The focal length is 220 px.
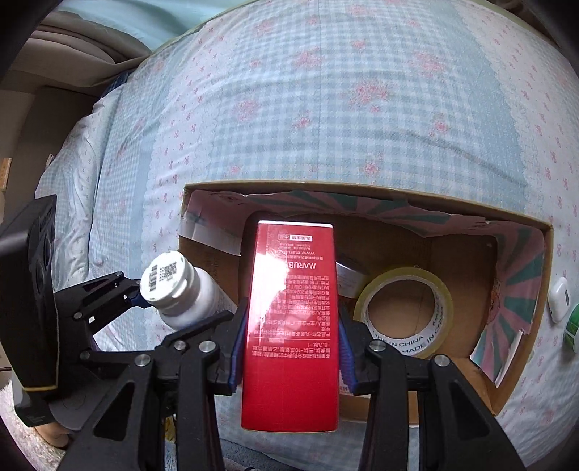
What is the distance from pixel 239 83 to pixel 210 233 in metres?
0.251

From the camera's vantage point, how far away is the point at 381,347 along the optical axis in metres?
0.075

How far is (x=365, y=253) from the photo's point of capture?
0.703 ft

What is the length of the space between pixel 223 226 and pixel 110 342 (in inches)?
25.16

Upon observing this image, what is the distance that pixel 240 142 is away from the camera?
0.272m

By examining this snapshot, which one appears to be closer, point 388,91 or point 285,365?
point 285,365

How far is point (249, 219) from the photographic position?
259mm

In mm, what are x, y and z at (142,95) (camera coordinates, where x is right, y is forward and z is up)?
(-407, 401, 422)

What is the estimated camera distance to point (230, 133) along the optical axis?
279 millimetres

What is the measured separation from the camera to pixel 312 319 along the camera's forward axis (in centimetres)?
9.6

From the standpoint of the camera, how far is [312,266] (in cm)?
11.0

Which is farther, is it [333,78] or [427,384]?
[333,78]

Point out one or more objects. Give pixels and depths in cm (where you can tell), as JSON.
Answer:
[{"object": "bottle", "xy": [177, 286], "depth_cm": 11.8}, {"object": "tall red carton", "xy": [291, 326], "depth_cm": 9.4}, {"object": "blue checked bedspread", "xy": [326, 109], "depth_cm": 22.5}, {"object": "white earbud case", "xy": [559, 299]}, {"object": "small silver-lidded jar", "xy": [349, 277], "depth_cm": 18.1}]

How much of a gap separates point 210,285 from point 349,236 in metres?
0.145

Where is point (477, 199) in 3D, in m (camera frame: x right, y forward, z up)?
(0.197, 0.167, 0.052)

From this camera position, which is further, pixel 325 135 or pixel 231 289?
pixel 231 289

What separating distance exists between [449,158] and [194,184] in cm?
25.7

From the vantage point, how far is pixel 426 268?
0.191 metres
